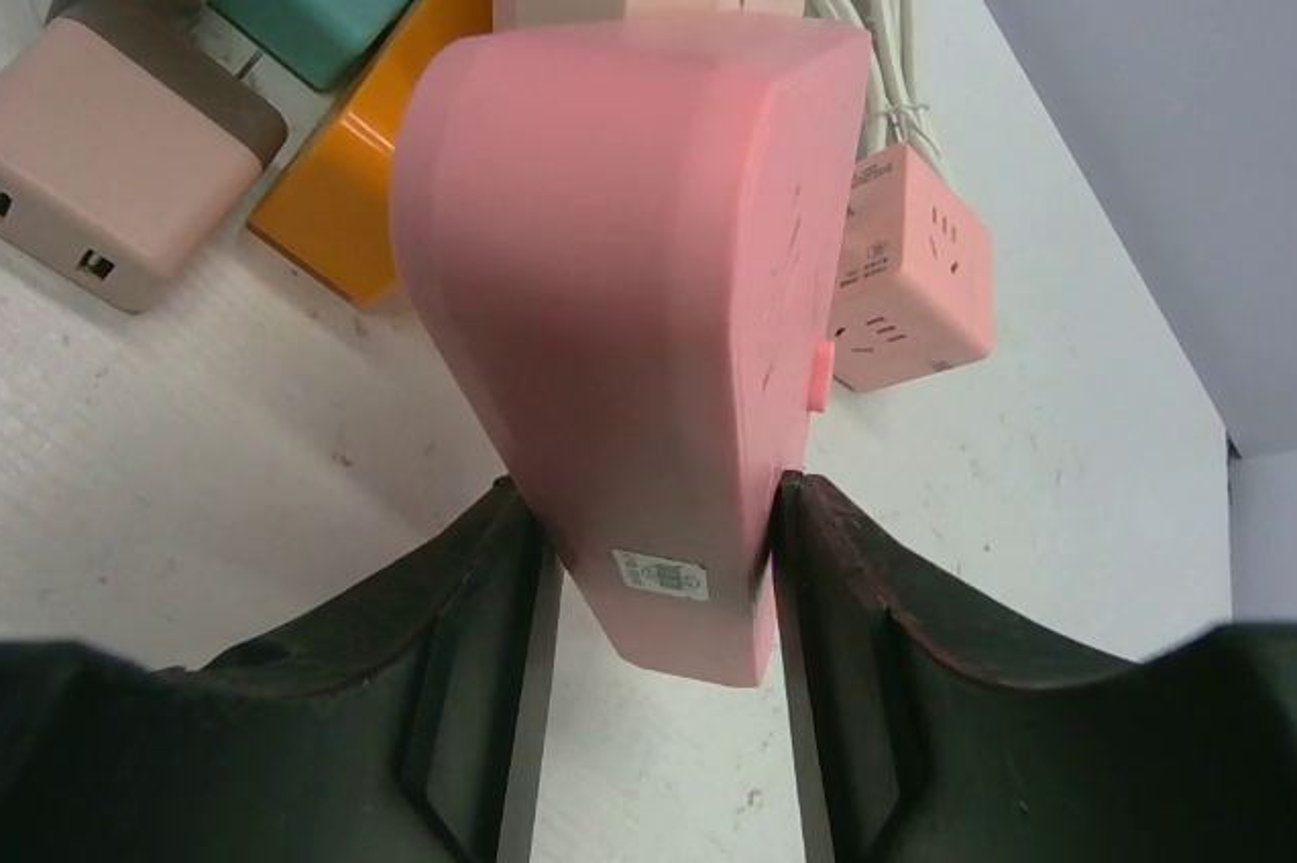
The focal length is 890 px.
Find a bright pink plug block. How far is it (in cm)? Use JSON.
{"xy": [913, 304], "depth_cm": 28.9}
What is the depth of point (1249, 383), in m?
0.75
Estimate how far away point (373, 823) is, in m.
0.06
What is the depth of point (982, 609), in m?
0.09
